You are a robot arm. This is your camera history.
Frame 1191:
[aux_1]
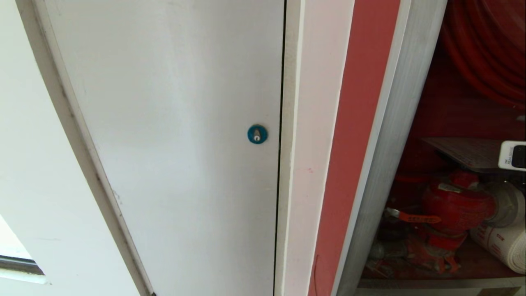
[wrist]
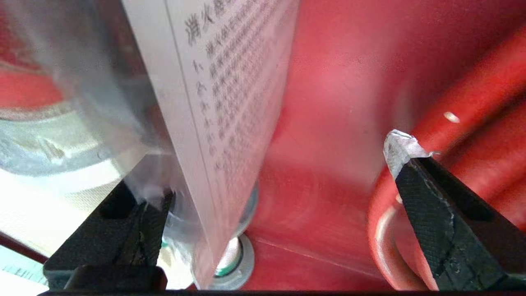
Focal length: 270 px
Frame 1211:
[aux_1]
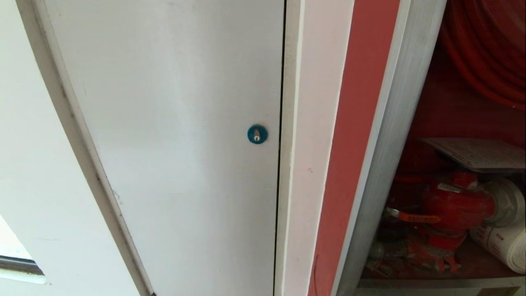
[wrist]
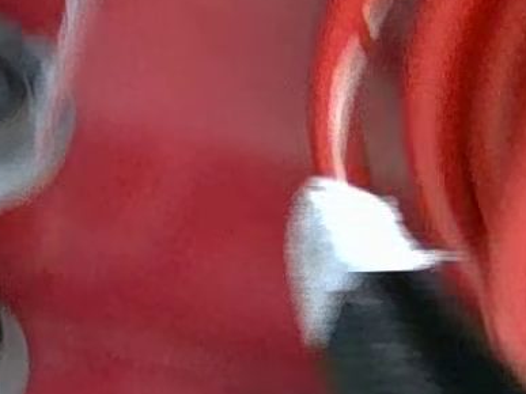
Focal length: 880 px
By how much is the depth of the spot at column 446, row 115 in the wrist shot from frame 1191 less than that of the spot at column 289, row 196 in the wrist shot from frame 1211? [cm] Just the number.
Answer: 34.9
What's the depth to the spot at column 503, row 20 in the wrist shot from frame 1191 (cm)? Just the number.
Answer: 12.9
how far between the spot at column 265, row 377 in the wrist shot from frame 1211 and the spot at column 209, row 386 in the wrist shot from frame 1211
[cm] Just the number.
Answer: 3.7
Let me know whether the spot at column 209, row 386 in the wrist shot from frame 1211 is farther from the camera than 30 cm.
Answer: Yes
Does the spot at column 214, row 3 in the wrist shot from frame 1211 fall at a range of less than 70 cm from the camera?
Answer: Yes
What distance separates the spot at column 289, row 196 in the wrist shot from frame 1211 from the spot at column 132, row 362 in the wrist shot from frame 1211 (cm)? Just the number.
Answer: 18.6
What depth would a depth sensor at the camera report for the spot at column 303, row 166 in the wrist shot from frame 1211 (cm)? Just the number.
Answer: 45.3
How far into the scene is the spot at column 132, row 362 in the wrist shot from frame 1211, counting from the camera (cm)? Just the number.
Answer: 58.3
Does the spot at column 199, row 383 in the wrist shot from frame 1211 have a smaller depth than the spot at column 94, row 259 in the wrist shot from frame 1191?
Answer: No
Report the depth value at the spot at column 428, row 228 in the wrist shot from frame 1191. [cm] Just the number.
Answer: 9.0
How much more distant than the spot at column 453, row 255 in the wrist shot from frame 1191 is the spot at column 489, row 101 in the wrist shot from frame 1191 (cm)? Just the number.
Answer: 3.2
